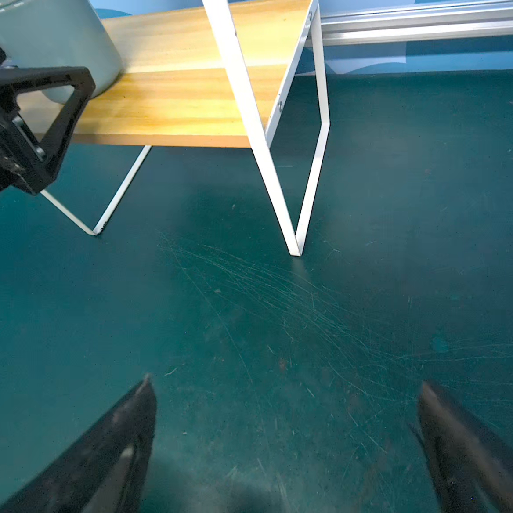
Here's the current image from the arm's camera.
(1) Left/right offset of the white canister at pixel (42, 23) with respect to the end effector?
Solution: Left: 17.7 centimeters.
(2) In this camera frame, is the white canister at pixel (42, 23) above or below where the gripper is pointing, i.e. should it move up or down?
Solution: Up.
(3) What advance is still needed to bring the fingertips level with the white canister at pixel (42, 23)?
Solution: Approx. 19.4 centimeters.
